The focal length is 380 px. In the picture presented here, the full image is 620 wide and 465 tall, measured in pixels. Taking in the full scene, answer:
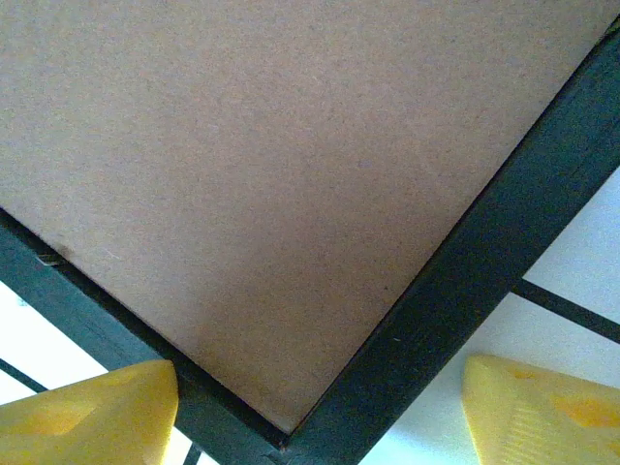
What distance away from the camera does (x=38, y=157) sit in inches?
4.26

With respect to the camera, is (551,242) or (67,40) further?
(67,40)

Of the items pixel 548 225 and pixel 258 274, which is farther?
pixel 258 274

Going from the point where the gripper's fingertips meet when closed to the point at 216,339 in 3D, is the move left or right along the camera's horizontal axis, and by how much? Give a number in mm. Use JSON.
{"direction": "left", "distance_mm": 27}

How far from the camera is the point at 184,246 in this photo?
0.101 metres

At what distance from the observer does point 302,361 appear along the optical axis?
0.320 ft

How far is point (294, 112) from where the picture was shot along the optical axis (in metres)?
0.089

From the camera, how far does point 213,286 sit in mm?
101

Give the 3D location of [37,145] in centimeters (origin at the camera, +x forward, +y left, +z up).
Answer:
(10.8, 7.7, 2.6)

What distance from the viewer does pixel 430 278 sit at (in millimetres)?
84

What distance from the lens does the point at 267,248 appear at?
96 millimetres

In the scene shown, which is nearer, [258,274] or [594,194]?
[594,194]

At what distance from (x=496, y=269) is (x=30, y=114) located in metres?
0.128

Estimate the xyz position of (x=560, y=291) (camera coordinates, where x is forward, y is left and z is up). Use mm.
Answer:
(85, -56, -12)

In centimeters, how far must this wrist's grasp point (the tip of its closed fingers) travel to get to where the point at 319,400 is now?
0.8

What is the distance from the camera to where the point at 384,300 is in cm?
9.1

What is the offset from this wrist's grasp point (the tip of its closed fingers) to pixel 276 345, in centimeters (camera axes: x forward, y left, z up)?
(0.6, 1.1, 0.6)

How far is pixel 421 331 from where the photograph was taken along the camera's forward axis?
86 mm

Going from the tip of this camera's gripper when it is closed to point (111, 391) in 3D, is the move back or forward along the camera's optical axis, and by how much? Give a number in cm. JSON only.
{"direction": "back", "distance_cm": 1.9}

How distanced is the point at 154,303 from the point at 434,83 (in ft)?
0.295

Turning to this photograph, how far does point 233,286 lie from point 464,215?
5.8 centimetres

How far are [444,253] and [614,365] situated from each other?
46 millimetres

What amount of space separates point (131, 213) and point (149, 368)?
1.67 inches

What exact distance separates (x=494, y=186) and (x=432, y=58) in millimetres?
30

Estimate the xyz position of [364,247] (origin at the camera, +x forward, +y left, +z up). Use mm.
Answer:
(90, -13, -3)
